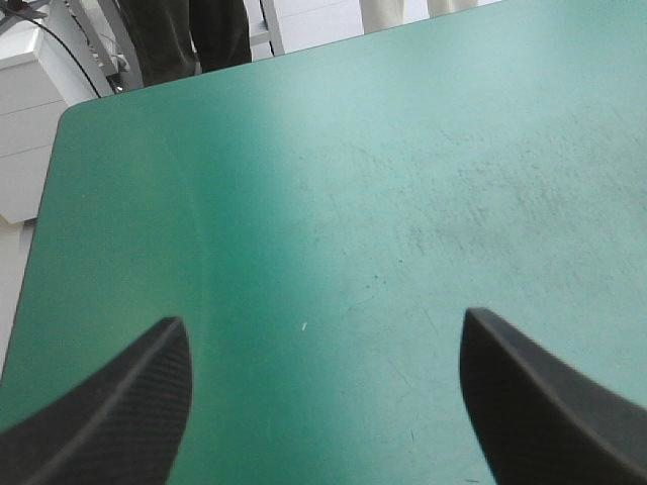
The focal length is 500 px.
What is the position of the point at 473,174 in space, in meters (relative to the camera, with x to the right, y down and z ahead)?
(0.168, -0.047, 0.547)

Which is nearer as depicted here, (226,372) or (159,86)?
(226,372)

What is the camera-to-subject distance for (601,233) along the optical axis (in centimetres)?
47.6

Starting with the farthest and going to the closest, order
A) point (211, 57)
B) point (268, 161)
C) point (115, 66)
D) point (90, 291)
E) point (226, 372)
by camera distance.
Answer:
point (115, 66)
point (211, 57)
point (268, 161)
point (90, 291)
point (226, 372)

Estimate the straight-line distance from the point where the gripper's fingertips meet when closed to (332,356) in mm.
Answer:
330

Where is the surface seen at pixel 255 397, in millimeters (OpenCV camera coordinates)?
(-54, 153, 425)

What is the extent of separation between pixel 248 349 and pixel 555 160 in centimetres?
37.7

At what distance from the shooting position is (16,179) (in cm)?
164.8

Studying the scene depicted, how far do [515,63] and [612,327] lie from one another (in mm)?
378

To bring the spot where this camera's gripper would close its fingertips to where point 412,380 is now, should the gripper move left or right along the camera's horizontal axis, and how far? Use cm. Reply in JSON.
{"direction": "right", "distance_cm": 7.5}

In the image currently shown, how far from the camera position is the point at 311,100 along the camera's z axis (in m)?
0.67

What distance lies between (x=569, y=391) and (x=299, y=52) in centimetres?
72.5

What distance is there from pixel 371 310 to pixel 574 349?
16.9cm

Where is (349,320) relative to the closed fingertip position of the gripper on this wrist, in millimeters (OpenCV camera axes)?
(26, 63, 337)

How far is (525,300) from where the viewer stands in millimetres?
444

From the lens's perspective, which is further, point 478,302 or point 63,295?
point 63,295

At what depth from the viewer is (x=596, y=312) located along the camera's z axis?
0.43 metres

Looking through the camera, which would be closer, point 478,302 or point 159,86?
point 478,302

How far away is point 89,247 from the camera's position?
1.846 ft

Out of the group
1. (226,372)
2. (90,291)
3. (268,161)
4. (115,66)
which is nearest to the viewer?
(226,372)

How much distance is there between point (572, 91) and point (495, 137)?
12.2 centimetres

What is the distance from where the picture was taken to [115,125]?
27.48 inches

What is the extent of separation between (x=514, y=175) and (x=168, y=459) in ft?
1.65

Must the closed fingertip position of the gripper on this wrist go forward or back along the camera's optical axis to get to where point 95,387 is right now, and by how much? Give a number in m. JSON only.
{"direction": "back", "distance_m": 0.034}

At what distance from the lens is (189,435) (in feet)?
1.35

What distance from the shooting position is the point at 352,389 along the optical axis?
417mm

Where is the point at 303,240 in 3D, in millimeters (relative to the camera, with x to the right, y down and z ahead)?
(-17, 25, 523)
